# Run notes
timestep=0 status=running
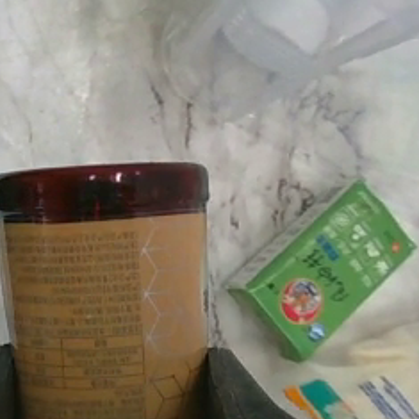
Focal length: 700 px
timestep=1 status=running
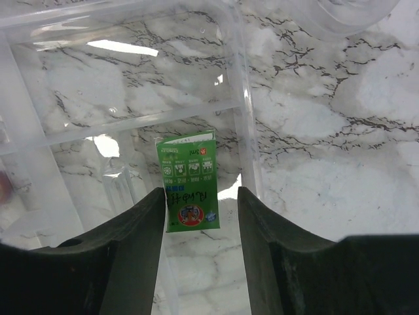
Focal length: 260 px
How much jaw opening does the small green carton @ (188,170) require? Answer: 3.0 centimeters
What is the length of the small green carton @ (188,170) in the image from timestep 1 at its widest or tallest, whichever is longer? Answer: It comes to about 5.7 centimeters.
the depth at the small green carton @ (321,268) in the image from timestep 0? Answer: Roughly 23.3 centimeters from the viewpoint.
